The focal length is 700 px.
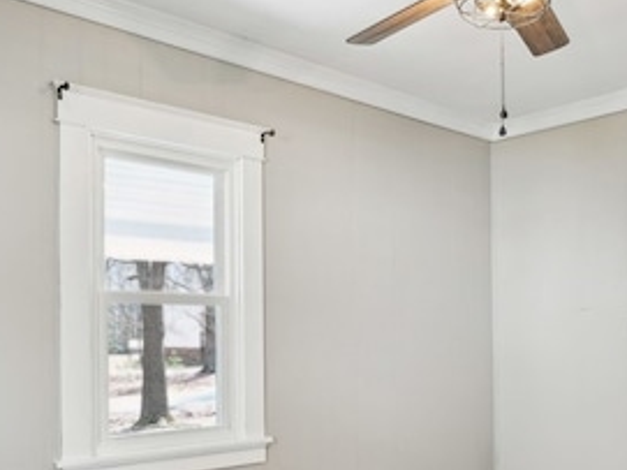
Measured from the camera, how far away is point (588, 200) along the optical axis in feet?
14.1

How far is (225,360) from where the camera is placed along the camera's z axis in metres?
3.51

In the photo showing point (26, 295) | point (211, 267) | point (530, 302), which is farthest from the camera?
point (530, 302)

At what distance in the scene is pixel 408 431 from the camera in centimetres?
416

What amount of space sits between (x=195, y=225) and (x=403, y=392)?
1.64 metres

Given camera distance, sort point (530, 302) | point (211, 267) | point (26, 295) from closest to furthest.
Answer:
point (26, 295) < point (211, 267) < point (530, 302)

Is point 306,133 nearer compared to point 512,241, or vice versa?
point 306,133

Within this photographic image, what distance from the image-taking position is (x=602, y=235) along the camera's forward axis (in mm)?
4190

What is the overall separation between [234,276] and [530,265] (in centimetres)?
210

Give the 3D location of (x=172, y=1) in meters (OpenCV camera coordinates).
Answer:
(-0.60, -1.00, 3.32)

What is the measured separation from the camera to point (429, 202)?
4.50 meters

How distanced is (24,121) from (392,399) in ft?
7.93

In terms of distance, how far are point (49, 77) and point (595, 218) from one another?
309 centimetres

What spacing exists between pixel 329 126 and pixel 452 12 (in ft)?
3.39

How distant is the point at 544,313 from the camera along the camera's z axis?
4.44 meters

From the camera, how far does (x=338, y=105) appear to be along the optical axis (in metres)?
4.12

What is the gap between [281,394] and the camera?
3634mm

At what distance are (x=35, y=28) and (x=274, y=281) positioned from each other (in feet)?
5.00

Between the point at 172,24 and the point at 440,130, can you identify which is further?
the point at 440,130

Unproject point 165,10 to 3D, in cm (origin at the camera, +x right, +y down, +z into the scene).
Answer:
(-65, -99, 341)

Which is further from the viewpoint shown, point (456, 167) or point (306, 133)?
point (456, 167)

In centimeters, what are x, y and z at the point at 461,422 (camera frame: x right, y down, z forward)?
(99, 125, 445)

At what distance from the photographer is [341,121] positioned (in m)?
4.12
